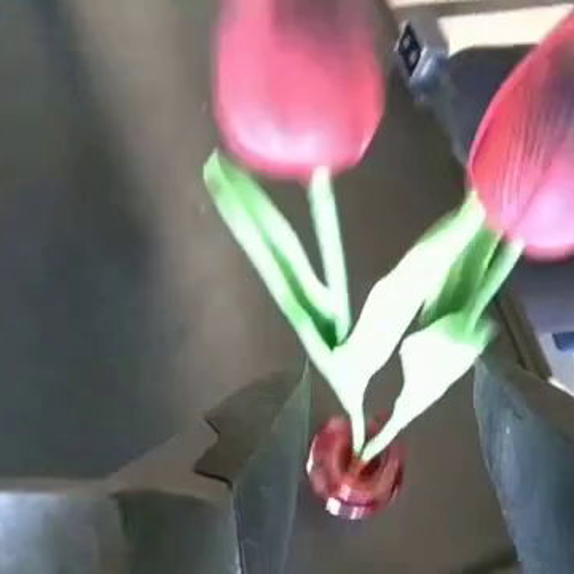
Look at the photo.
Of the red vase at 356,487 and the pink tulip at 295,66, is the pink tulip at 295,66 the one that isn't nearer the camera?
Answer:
No
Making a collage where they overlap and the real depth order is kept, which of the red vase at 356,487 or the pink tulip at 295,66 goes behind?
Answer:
The red vase
